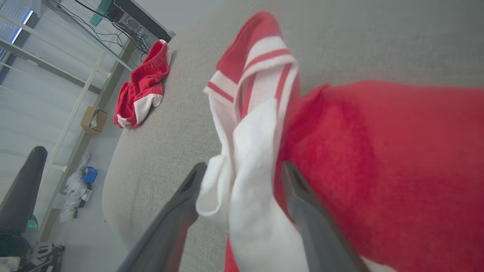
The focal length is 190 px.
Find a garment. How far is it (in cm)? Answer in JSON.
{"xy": [140, 96], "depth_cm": 31.1}
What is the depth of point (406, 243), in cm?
8.2
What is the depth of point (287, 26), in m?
0.18
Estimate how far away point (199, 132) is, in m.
0.21
